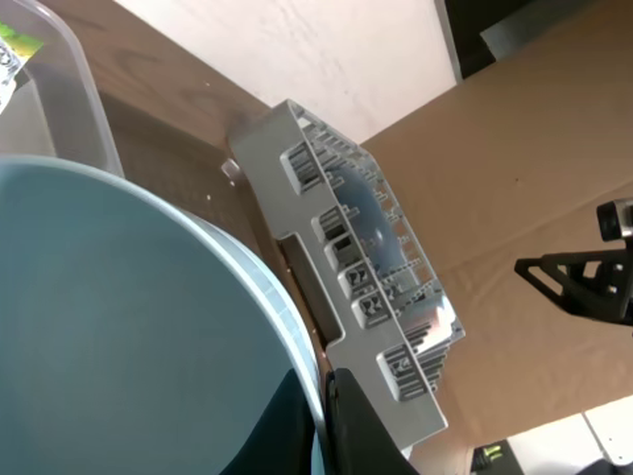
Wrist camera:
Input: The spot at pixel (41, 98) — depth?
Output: Somewhere near 23.2 centimetres.
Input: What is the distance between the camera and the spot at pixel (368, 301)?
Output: It's about 53.6 centimetres away.
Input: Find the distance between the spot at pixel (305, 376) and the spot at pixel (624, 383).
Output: Around 111.4 centimetres, point to point.
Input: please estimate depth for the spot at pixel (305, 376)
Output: Somewhere near 7.6 centimetres.
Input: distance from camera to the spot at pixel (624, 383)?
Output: Approximately 91.5 centimetres.
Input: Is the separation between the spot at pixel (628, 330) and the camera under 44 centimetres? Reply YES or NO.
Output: NO.
